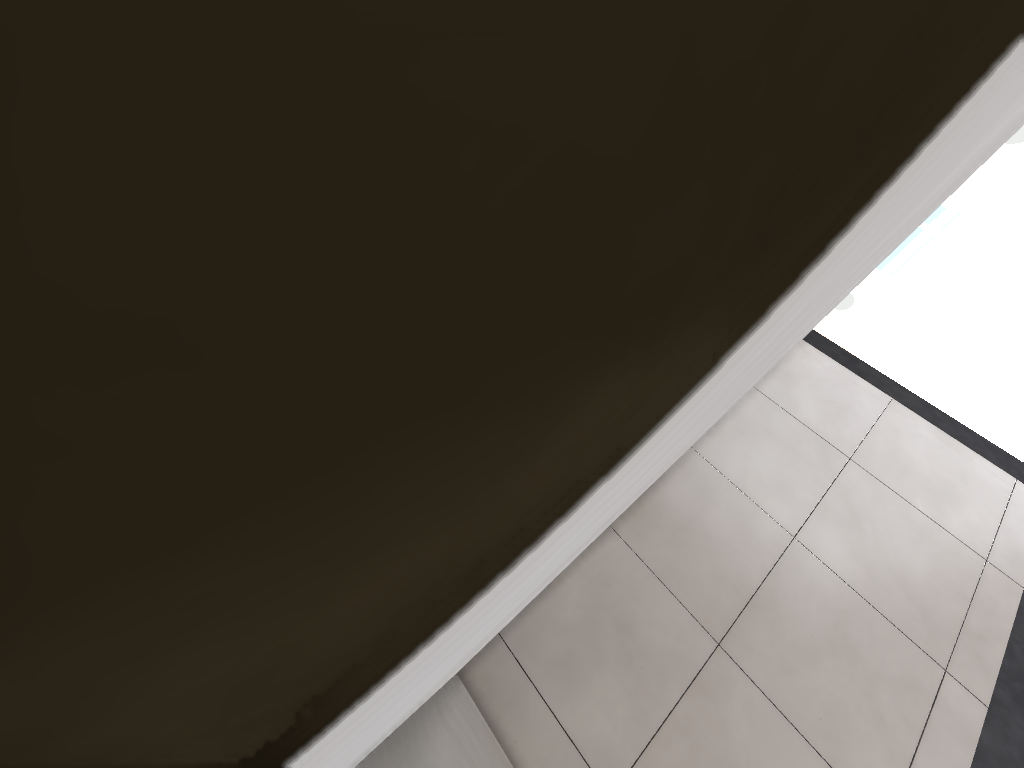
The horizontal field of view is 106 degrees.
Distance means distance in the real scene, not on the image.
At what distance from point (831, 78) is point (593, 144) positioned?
0.925 feet

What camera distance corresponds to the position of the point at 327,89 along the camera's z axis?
0.331 ft

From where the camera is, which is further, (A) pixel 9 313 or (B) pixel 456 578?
(B) pixel 456 578

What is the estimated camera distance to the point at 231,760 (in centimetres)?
54.5

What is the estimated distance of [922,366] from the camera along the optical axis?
7.571 metres

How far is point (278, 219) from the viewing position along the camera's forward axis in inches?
4.49

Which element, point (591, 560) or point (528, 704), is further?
point (591, 560)

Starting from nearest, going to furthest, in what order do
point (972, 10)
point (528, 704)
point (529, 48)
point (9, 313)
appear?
1. point (9, 313)
2. point (529, 48)
3. point (972, 10)
4. point (528, 704)

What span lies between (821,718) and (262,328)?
200.4 centimetres

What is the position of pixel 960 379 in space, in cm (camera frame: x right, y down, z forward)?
(838.5, -8.4, 723.1)

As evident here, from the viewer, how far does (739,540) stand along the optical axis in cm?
163.9

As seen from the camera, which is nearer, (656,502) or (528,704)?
(528,704)

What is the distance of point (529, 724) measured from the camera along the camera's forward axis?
4.076 feet

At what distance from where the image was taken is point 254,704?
0.434 metres

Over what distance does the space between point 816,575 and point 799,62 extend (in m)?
1.966

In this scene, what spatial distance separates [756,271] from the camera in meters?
0.635

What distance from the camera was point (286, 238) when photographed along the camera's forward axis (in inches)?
4.69

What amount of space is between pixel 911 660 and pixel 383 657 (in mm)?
1911

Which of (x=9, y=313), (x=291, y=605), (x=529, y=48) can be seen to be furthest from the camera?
(x=291, y=605)

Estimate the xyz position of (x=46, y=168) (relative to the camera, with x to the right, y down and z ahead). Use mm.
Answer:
(-95, -44, 79)

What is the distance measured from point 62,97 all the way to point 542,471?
57.3 cm

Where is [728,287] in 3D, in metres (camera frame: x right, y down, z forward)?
(0.324, -0.144, 0.578)

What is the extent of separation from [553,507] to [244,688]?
70.8cm
